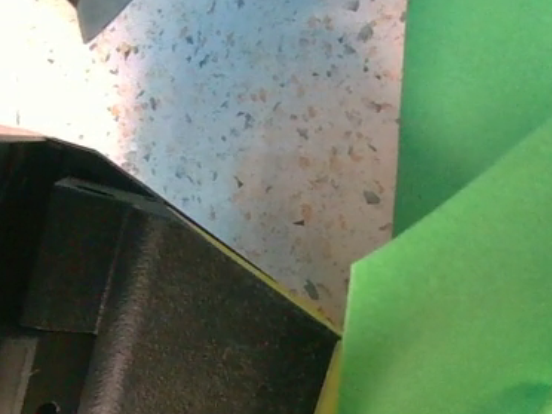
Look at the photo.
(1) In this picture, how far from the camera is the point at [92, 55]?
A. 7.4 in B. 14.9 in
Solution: A
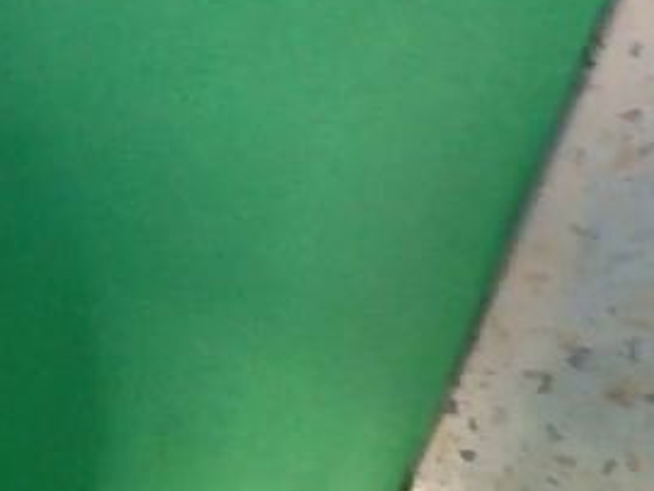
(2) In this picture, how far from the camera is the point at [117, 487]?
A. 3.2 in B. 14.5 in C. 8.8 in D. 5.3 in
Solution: D
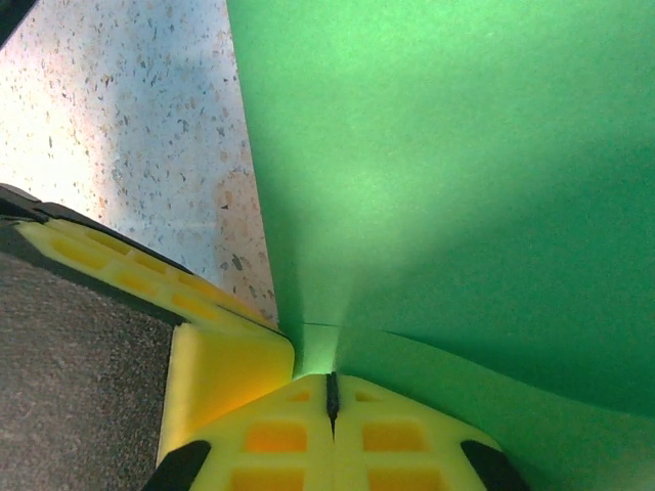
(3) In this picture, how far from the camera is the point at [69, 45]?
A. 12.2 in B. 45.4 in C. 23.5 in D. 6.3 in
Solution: D
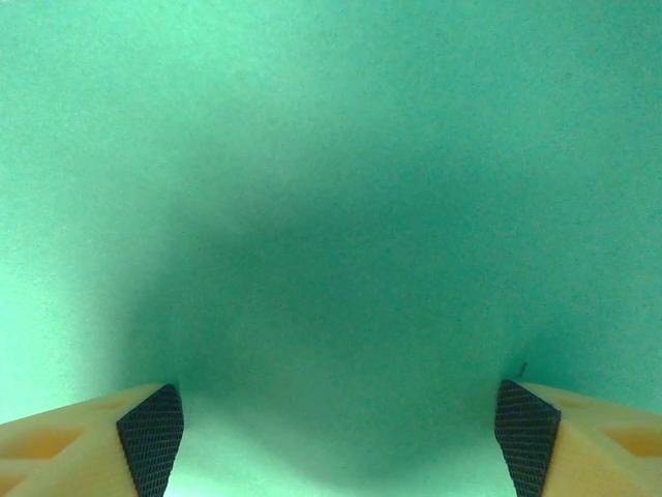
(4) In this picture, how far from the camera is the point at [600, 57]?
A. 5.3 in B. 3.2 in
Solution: B
